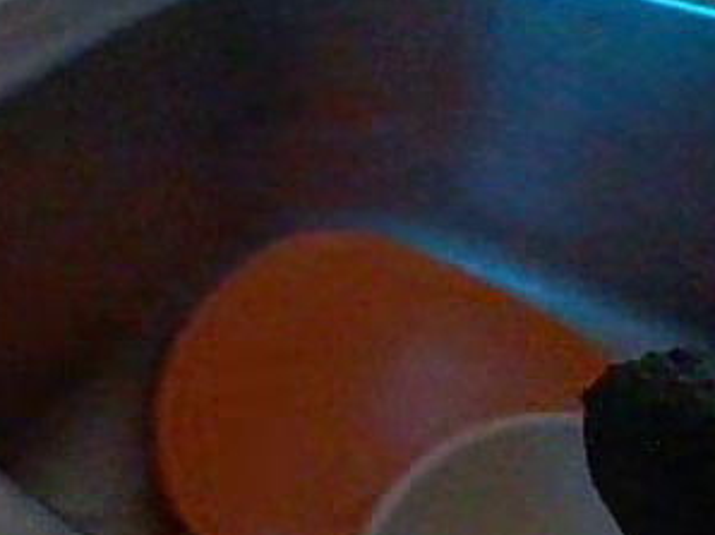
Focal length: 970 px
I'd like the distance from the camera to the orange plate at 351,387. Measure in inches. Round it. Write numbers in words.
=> Sixteen inches.
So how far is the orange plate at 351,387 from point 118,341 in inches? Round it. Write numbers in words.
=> Four inches.
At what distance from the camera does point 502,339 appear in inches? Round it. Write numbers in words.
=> Seventeen inches.
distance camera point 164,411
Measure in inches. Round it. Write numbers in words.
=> Fifteen inches.
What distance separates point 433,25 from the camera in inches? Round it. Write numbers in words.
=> Seventeen inches.
